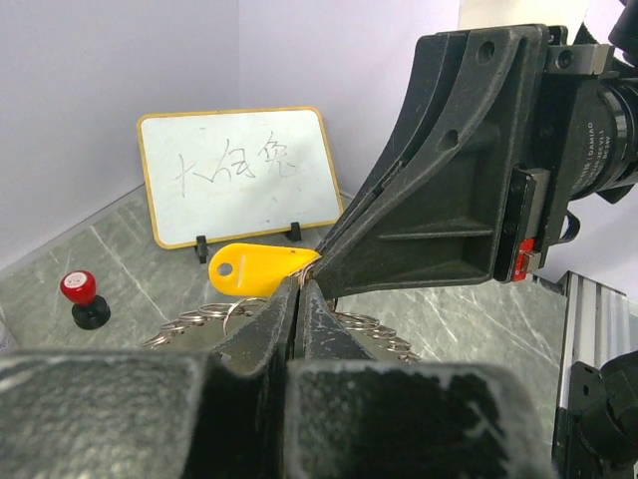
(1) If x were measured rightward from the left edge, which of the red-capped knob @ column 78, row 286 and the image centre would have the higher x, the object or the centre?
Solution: The centre.
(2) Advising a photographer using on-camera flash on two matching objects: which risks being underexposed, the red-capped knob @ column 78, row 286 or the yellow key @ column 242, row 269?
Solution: The red-capped knob.
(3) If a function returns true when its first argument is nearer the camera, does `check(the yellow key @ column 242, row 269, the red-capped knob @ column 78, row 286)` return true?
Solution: Yes.
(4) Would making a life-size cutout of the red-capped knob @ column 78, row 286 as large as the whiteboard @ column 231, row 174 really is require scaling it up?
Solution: Yes.
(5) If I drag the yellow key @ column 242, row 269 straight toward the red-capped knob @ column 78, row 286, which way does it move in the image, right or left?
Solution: Left.
